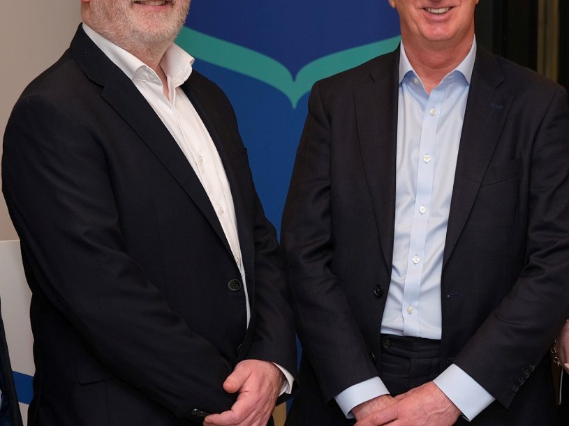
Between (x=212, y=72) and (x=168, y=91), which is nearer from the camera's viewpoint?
(x=168, y=91)

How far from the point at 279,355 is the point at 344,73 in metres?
0.71

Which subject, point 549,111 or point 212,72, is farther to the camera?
point 212,72

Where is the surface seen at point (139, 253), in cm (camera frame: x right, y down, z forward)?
(-29, 8, 205)

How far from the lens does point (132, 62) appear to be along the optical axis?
83.9 inches

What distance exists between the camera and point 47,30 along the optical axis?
357 cm

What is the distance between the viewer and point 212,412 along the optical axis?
2039 millimetres

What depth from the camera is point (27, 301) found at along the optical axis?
96.4 inches

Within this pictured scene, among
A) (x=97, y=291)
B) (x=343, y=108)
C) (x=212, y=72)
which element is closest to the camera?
(x=97, y=291)

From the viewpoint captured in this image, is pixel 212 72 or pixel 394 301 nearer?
pixel 394 301

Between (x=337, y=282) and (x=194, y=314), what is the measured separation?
358 mm

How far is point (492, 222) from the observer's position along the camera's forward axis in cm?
219

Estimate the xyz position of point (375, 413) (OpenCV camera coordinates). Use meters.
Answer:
(0.20, 0.43, 2.17)

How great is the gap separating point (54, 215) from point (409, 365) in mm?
832

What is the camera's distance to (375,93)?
2.34 m

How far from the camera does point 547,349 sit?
7.25 ft

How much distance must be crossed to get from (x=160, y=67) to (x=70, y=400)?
0.75m

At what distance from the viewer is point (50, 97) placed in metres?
2.00

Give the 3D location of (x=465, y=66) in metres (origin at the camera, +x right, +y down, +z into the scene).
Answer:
(0.41, -0.33, 2.29)

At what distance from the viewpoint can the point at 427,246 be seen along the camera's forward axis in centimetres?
222

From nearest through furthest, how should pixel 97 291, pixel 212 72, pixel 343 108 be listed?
pixel 97 291 → pixel 343 108 → pixel 212 72

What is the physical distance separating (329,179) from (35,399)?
0.80 metres

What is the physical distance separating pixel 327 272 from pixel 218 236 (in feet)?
0.99
